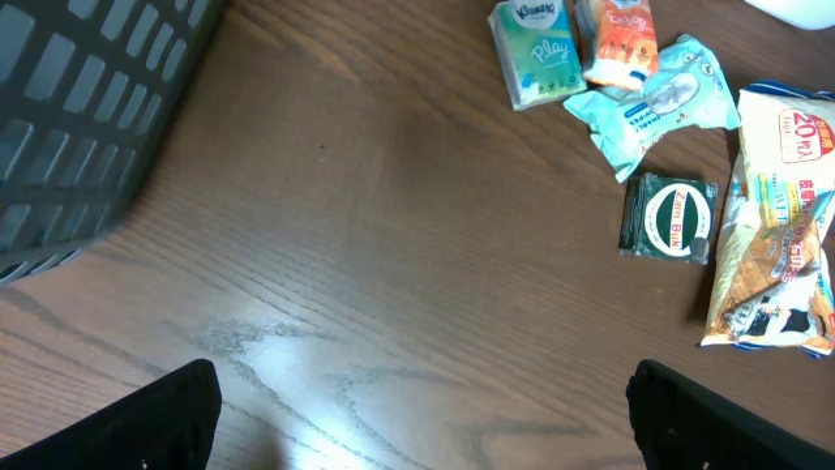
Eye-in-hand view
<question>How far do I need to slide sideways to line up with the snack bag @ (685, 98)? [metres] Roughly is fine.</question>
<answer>0.19 metres to the right.</answer>
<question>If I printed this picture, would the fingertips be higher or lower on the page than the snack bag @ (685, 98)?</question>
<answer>Lower.</answer>
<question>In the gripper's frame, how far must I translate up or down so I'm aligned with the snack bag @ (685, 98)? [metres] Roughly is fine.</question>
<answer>0.03 metres up.</answer>
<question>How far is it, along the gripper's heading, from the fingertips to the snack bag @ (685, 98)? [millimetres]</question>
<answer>248 millimetres.</answer>
